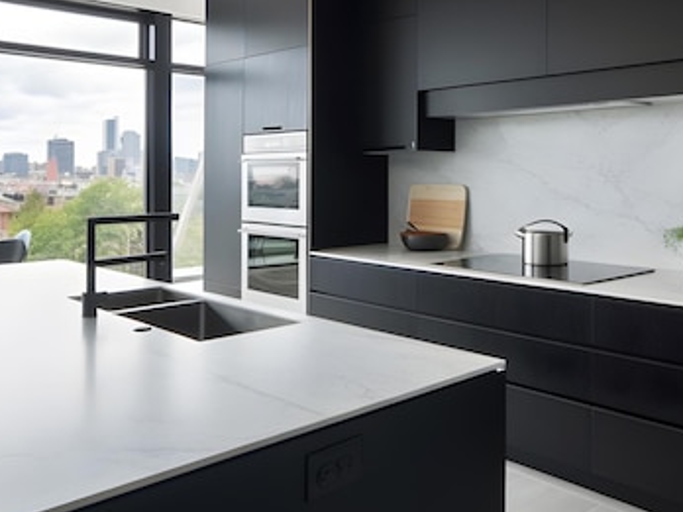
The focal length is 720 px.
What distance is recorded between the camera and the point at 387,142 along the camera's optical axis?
4139mm

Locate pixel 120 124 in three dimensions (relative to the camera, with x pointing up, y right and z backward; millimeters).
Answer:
(950, -1597, -5140)

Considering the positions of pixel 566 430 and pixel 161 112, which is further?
pixel 161 112

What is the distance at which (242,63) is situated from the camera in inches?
182

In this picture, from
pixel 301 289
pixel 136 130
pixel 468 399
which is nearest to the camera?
pixel 468 399

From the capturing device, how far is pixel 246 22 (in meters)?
4.57

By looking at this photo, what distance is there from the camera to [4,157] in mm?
4591

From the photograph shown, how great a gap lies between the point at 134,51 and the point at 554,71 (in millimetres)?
3121

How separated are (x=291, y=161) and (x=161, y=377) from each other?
2.86m

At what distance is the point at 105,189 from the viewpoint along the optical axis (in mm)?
5097

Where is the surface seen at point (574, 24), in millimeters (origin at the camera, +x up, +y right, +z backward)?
(1015, 1015, -3224)

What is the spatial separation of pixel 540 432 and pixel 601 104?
145 cm

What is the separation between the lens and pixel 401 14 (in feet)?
13.2

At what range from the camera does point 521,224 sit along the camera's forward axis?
3948 millimetres

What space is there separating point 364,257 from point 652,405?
1.65 meters

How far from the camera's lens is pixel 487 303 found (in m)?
3.24

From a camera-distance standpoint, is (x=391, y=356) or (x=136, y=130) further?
(x=136, y=130)

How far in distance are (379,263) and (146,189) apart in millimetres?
2280

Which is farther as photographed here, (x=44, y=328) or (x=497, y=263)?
(x=497, y=263)

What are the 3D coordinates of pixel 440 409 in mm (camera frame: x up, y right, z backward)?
(-312, 201, -1496)

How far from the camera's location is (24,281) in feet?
8.92

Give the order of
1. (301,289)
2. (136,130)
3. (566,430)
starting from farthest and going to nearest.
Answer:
(136,130), (301,289), (566,430)

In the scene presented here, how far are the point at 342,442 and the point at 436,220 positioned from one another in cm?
310
